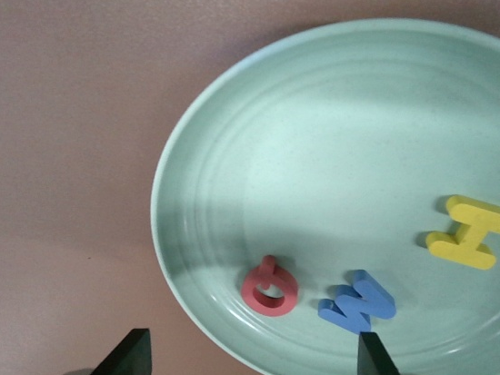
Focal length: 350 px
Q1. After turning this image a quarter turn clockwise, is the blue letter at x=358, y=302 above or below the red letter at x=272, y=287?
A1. below

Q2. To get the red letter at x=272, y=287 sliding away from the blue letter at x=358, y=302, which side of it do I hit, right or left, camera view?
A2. right

